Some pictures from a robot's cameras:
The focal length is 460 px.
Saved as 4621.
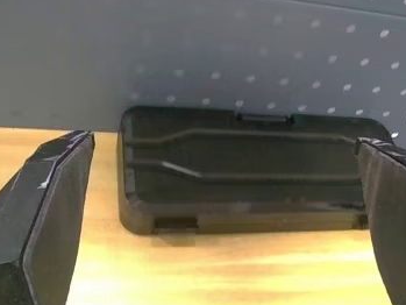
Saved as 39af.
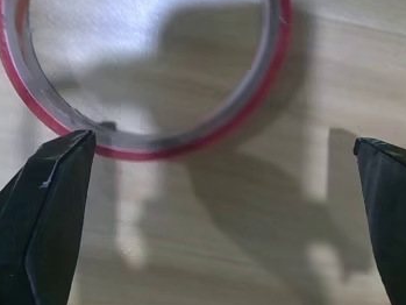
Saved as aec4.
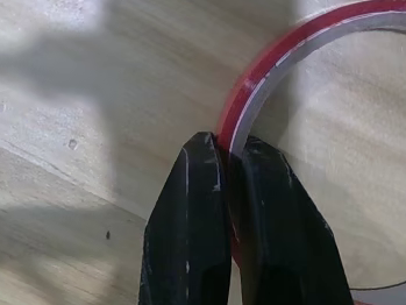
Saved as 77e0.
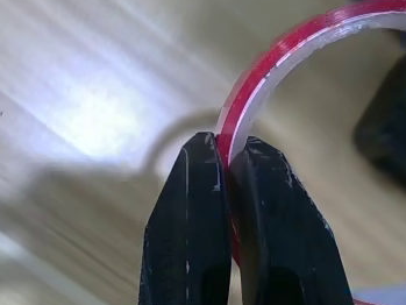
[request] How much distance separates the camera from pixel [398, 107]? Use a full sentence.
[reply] The estimated depth of pixel [398, 107] from the camera is 0.254 meters.
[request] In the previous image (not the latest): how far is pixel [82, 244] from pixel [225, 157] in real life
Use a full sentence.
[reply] Pixel [225, 157] and pixel [82, 244] are 0.046 meters apart.
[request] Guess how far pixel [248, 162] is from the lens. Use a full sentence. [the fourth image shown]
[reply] The camera is separated from pixel [248, 162] by 0.108 meters.
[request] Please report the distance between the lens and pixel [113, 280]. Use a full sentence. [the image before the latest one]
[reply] Pixel [113, 280] appears at a camera distance of 0.128 meters.
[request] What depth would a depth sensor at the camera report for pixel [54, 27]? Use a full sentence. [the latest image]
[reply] Pixel [54, 27] lies at roughly 0.246 meters from the camera.
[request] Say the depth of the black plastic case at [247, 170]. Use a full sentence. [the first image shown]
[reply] The estimated depth of the black plastic case at [247, 170] from the camera is 0.283 meters.
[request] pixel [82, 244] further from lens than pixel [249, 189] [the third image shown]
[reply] Yes
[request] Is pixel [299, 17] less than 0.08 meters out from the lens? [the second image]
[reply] No
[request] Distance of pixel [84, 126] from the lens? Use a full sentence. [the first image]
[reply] Measured from the camera, pixel [84, 126] is 0.311 meters away.
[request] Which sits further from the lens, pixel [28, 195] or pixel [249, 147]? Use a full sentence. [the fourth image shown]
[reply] Given pixel [249, 147] and pixel [28, 195], the farther one from the lens is pixel [28, 195].
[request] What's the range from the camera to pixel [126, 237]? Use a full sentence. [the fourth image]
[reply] The distance from the camera to pixel [126, 237] comes out to 0.249 meters.
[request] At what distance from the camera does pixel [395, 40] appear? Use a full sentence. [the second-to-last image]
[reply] The scene depth at pixel [395, 40] is 0.124 meters.
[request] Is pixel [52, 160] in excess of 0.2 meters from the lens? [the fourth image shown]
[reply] Yes
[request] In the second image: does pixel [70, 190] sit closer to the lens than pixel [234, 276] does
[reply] Yes
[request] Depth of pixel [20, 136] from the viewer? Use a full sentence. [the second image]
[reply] The depth of pixel [20, 136] is 0.149 meters.
